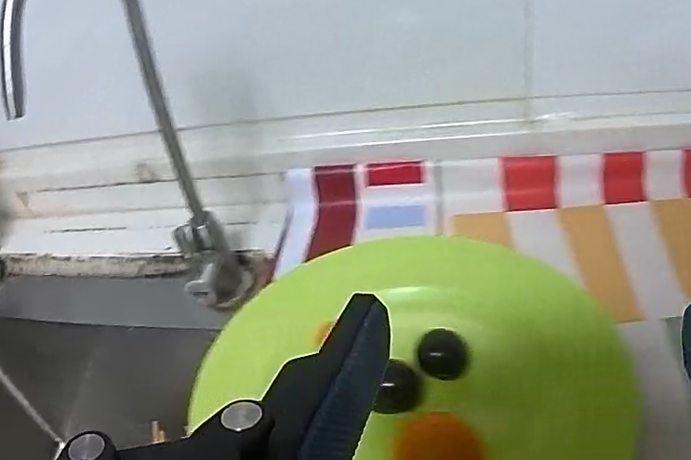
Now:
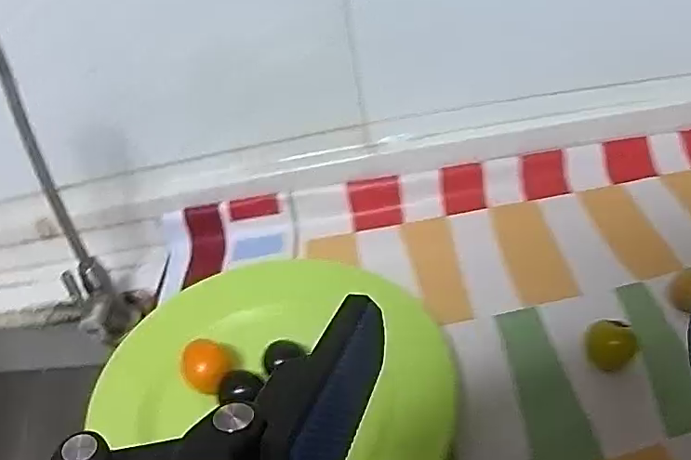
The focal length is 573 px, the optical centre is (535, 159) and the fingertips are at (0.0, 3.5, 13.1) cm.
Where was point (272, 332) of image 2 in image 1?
[426, 318]
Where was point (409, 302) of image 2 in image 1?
[573, 295]
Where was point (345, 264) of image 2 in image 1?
[495, 245]
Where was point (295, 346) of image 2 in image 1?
[454, 337]
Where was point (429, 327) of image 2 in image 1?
[596, 325]
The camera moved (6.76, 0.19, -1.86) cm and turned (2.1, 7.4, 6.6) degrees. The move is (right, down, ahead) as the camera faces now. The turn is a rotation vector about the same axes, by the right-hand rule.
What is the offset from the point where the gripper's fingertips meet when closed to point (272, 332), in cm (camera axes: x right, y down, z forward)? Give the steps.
Same point in image 1: (426, 318)
Lens distortion: too large to triangulate
Depth by eye: about 31.0 cm
Right of the camera: about -15.9 cm
Down from the camera: about 10.5 cm
From the fingertips = (right, down, depth) - fingertips = (-15.9, 10.5, 31.0) - (0.0, 3.5, 13.1) = (-15.9, 7.0, 17.9) cm
Would the fingertips close on that exact spot? no
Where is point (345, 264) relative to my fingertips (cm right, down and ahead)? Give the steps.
Same point in image 1: (495, 245)
Lens distortion: too large to triangulate
Depth by eye: about 34.4 cm
Right of the camera: about -12.0 cm
Down from the camera: about 6.6 cm
From the fingertips = (right, down, depth) - fingertips = (-12.0, 6.6, 34.4) - (0.0, 3.5, 13.1) = (-12.0, 3.1, 21.3) cm
Would the fingertips close on that exact spot? no
